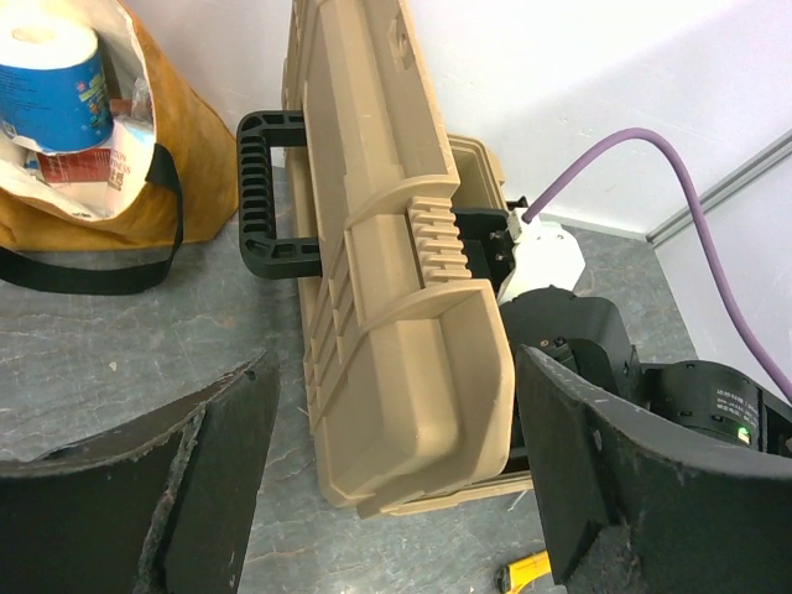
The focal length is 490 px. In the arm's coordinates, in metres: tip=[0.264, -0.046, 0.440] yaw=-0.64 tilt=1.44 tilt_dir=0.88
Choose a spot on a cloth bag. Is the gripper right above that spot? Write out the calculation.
Cloth bag: at (188, 163)
Going straight down, the gripper lands at: (241, 531)
Gap right in the picture ~ -0.117 m
Gap up in the picture ~ 0.288 m
Picture right, in the arm's axes = (cos(yaw), sin(yaw)) = (cos(-0.64), sin(-0.64)) = (0.802, -0.597)
Picture up, in the arm's axes = (-sin(yaw), cos(yaw)) = (0.597, 0.802)
Move = gap right * picture right + gap up * picture up = -0.117 * (0.802, -0.597) + 0.288 * (0.597, 0.802) = (0.078, 0.301) m
New position = tip + move = (0.264, -0.046) + (0.078, 0.301) = (0.342, 0.255) m
Length of the move = sqrt(0.078**2 + 0.301**2) = 0.311 m
Lined up (within 0.02 m)? 0.311 >= 0.02, so no
